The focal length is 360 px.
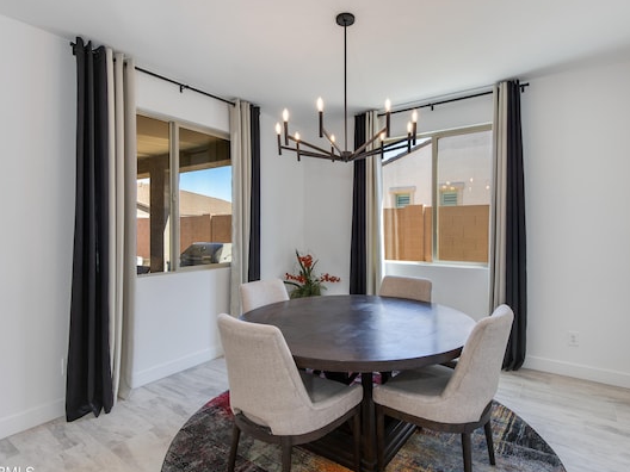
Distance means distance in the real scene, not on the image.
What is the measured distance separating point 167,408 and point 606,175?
397 cm

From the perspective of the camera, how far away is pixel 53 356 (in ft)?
8.65

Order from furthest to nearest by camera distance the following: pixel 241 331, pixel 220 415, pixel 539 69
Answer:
pixel 539 69, pixel 220 415, pixel 241 331

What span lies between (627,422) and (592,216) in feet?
5.27

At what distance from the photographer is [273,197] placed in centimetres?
444

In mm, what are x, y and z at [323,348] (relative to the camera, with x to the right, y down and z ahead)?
(45, 546, 1750)

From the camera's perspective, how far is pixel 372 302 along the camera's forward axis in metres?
2.78

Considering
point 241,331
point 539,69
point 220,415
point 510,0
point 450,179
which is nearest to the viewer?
point 241,331

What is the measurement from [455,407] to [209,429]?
159 centimetres

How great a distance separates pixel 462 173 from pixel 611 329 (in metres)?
1.92

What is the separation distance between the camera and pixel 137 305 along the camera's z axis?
3146 millimetres

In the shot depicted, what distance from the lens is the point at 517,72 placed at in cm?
311

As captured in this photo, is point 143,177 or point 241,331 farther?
point 143,177

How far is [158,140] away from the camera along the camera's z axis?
3454 mm

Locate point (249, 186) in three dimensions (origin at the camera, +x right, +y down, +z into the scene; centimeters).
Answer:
(-68, -52, 389)

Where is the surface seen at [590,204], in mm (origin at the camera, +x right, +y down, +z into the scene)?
(2367, -271, 3032)

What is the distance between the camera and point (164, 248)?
11.3 ft

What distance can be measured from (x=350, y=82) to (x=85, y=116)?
7.09ft

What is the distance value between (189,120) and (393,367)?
3.00 m

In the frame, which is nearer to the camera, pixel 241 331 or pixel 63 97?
pixel 241 331

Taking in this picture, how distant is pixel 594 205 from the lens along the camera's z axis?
3014 millimetres

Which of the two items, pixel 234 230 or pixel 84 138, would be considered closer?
pixel 84 138

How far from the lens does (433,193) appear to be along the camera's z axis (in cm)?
394
